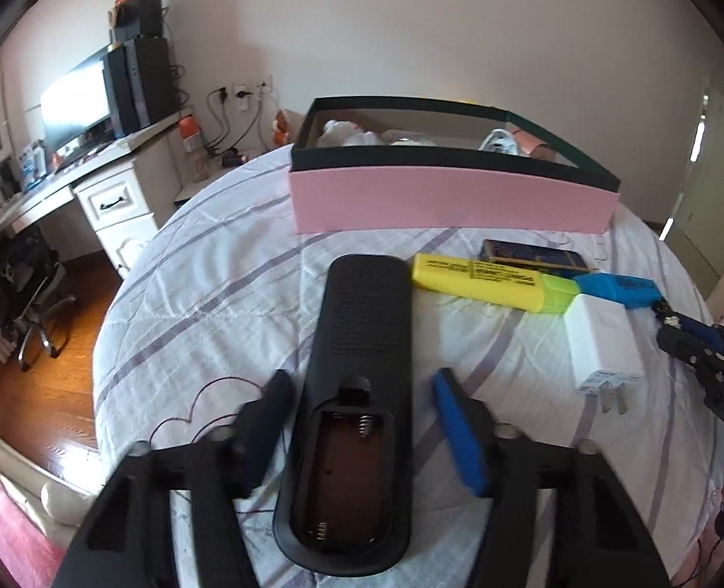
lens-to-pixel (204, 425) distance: 0.10 meters.
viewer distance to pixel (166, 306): 0.15 meters.
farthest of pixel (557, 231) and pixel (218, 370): Pixel (557, 231).
